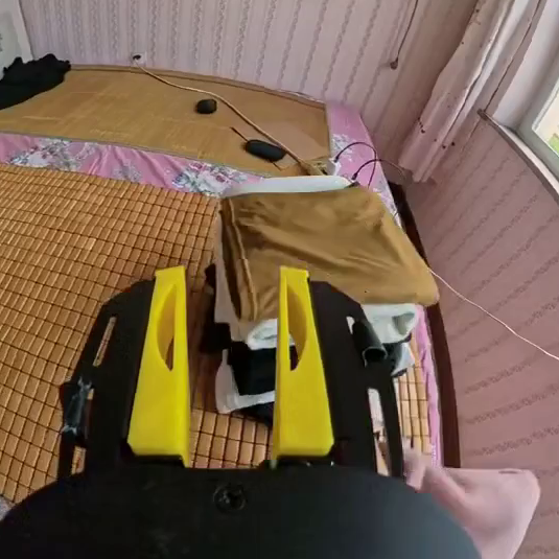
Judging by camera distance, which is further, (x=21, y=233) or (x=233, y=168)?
(x=233, y=168)

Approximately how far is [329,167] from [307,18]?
850 millimetres

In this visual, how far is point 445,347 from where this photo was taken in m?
1.209

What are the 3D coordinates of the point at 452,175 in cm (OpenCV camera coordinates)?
(90.7, -51.6, 132.2)

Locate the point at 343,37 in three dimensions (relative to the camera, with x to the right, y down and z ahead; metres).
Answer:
(0.341, -1.106, 1.071)

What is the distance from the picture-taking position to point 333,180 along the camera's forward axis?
0.408m

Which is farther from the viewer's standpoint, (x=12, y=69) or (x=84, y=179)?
(x=12, y=69)

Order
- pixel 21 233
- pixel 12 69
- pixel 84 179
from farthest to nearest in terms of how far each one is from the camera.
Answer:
pixel 12 69 → pixel 84 179 → pixel 21 233

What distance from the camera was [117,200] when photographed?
2.007 feet

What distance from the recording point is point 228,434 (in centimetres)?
40.1

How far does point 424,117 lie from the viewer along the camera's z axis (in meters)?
1.248

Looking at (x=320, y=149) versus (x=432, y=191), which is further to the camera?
(x=432, y=191)

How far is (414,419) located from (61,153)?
44.24 inches

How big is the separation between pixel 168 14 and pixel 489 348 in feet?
6.544

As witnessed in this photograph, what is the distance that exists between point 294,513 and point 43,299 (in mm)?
589

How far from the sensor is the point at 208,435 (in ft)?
1.280

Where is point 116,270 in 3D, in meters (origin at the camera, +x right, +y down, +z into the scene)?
(-0.319, -0.017, 0.515)

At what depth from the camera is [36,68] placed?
84.5cm

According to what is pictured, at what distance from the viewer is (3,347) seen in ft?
1.168

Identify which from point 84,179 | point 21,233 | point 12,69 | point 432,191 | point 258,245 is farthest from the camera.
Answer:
point 432,191

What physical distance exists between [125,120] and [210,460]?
101.5 cm

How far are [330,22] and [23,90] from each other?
142.1 cm

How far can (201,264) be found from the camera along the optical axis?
22.75 inches
